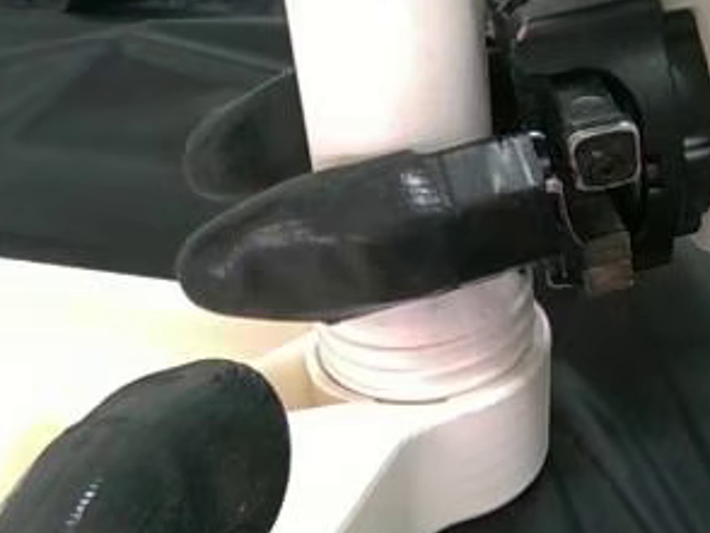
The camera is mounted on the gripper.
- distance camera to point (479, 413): 7.9 in
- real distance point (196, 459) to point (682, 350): 7.6 in
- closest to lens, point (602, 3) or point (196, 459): point (196, 459)
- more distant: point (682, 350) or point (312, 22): point (682, 350)
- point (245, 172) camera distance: 8.7 in
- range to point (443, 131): 7.1 in
